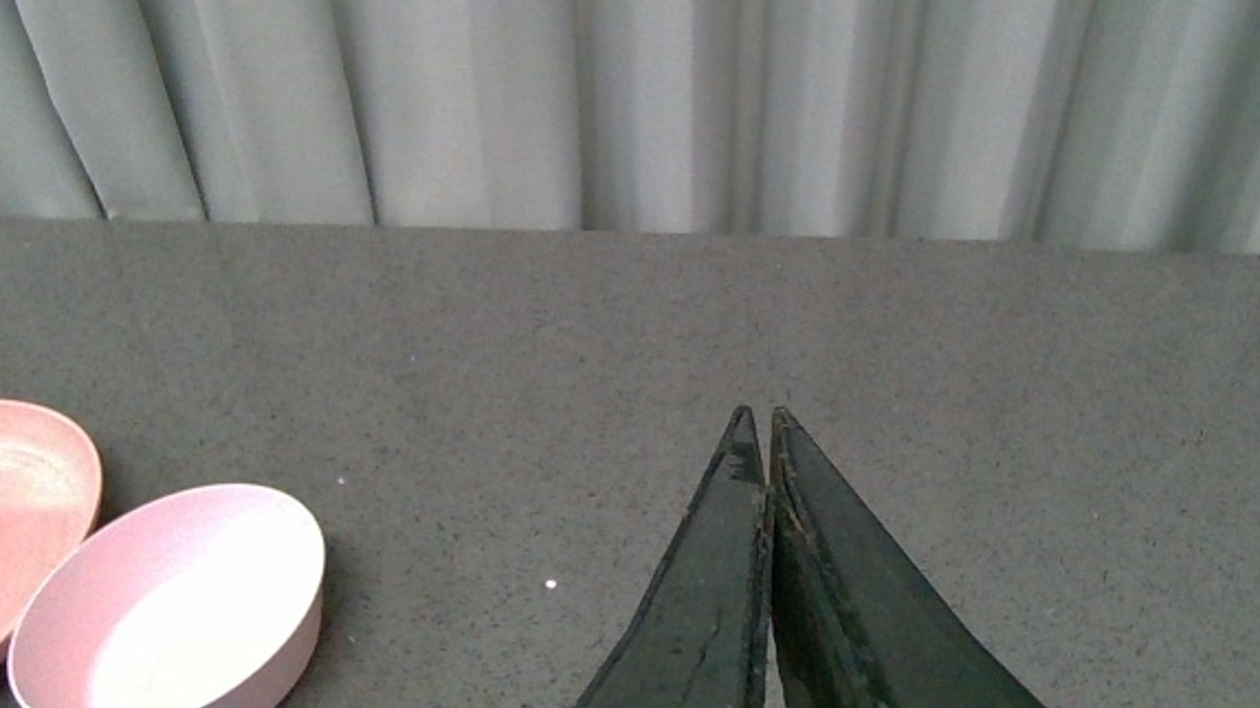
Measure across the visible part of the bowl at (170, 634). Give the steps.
Real size ≈ 12.9 cm
Edges: (23, 616), (319, 616)
Size in the image = 319 − 23 = 296 px
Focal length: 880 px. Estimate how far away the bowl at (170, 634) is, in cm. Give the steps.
Distance = focal length × real size / size in the image = 880 × 12.9 / 296 = 38.4 cm
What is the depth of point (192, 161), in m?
0.721
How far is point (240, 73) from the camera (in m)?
0.648
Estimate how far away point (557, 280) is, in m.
0.668
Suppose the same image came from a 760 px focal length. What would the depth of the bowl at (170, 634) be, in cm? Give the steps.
Distance = focal length × real size / size in the image = 760 × 12.9 / 296 = 33.1 cm
